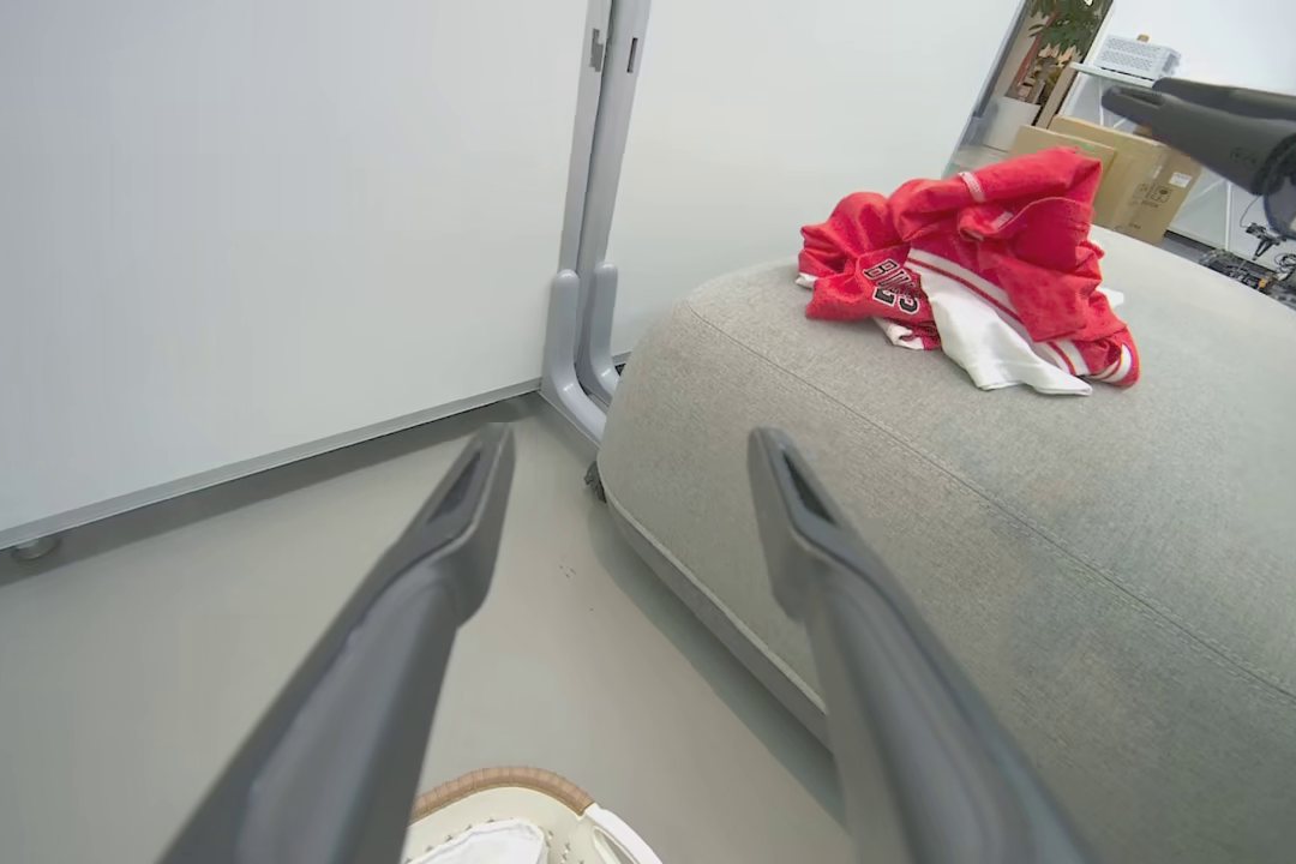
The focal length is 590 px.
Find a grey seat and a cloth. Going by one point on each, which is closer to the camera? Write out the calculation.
Grey seat: pixel (1119, 529), depth ≈ 33.5 cm
Cloth: pixel (958, 259), depth ≈ 43.4 cm
Compare the depths: 33.5 < 43.4
Closer: grey seat
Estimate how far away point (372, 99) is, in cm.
49.8
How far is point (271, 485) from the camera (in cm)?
67.1
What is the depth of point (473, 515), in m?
0.082
